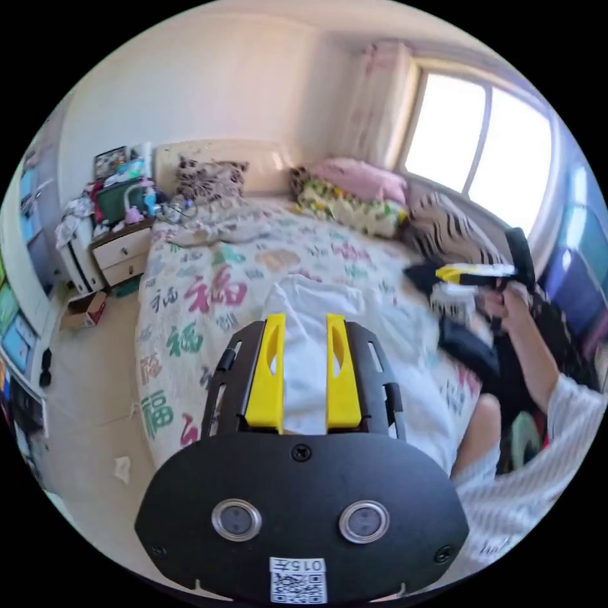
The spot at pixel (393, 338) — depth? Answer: Around 49.6 centimetres.
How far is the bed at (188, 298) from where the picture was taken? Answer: Around 50.7 centimetres.
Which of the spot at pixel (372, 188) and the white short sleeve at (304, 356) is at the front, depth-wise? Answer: The white short sleeve at (304, 356).
